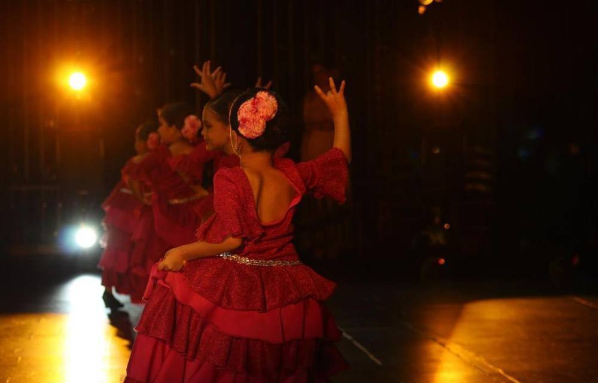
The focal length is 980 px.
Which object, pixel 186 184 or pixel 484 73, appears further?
pixel 484 73

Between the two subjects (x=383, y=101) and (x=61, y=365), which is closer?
(x=61, y=365)

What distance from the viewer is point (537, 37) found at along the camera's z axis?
1189cm

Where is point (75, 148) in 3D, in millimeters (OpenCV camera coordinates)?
(-2996, -582, 13141)

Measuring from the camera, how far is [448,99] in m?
12.0

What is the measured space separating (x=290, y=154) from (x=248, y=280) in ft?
23.4

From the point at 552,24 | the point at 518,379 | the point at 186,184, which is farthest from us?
the point at 552,24

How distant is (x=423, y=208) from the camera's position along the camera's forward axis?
12023 mm

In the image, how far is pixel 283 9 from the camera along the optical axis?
12188 millimetres

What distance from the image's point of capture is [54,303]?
9.24 m

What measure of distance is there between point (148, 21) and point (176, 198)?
5.43 metres

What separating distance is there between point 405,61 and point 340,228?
7.34 ft

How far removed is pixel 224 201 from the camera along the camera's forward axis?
4.16 m

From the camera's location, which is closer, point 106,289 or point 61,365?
point 61,365

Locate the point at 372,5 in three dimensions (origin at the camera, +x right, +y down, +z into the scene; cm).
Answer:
(92, -232, 1222)

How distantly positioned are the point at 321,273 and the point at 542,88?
3.47m

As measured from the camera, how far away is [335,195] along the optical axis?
4.50m

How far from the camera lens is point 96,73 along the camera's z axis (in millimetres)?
13062

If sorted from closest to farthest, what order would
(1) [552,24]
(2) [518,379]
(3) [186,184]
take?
1. (2) [518,379]
2. (3) [186,184]
3. (1) [552,24]

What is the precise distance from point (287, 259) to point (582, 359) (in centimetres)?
309

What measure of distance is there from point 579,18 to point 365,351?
6.63 meters

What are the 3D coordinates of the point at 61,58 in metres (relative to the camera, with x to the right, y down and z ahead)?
(-3.17, -1.76, 13.05)

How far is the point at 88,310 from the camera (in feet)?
28.7
